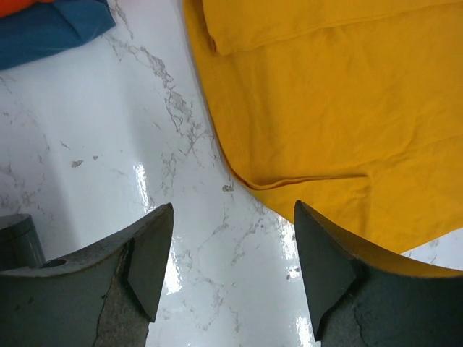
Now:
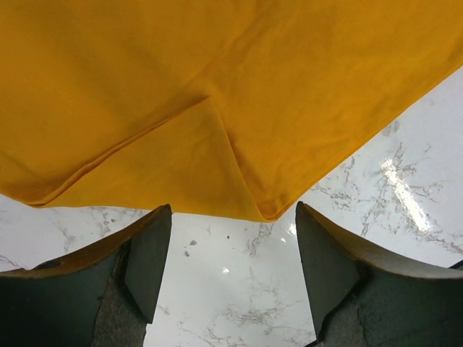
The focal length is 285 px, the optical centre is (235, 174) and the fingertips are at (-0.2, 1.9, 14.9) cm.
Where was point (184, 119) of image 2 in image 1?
[354, 181]
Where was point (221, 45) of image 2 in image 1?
[385, 155]
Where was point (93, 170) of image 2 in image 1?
[292, 184]
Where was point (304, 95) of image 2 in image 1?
[408, 199]
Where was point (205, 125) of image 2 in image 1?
[364, 190]
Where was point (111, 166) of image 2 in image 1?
[301, 187]
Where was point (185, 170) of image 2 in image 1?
[337, 212]
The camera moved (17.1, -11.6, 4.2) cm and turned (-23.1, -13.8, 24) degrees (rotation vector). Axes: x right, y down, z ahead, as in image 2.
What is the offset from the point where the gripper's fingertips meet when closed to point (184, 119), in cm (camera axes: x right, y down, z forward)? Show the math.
Match in image 1: (354, 181)
Lens distortion: small
With the camera's turn undone = (354, 181) rotated by (23.1, 13.8, -24) degrees = (428, -28)
Disparity in x = 428 − 184 = 244 px
Pixels from centre = 428 − 235 = 193 px
Depth = (focal length × move right − pixels from centre × move ahead) / disparity = (285 × 17.1 − 193 × 4.2) / 244 = (4873.5 − 810.6) / 244 = 4062.9 / 244 = 16.7 cm
Right of the camera = (x − centre x) × depth / focal length = (184 − 235) × 16.7 / 285 = -3.0 cm
Down from the camera = (y − centre y) × depth / focal length = (119 − 174) × 16.7 / 285 = -3.2 cm
From the fingertips = (right, down, depth) − fingertips = (-3.0, -3.2, 16.7) − (-0.2, 1.9, 14.9) = (-2.8, -5.1, 1.8) cm
Between the fingers? no
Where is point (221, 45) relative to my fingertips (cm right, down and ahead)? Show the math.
Match in image 1: (385, 155)
Lens distortion: small
With the camera's turn undone = (385, 155) rotated by (23.1, 13.8, -24) degrees = (468, -92)
Disparity in x = 468 − 221 = 247 px
Pixels from centre = 468 − 235 = 233 px
Depth = (focal length × move right − pixels from centre × move ahead) / disparity = (285 × 17.1 − 233 × 4.2) / 247 = (4873.5 − 978.6) / 247 = 3894.9 / 247 = 15.8 cm
Right of the camera = (x − centre x) × depth / focal length = (221 − 235) × 15.8 / 285 = -0.8 cm
Down from the camera = (y − centre y) × depth / focal length = (45 − 174) × 15.8 / 285 = -7.2 cm
From the fingertips = (right, down, depth) − fingertips = (-0.8, -7.2, 15.8) − (-0.2, 1.9, 14.9) = (-0.6, -9.1, 0.9) cm
Between the fingers? no
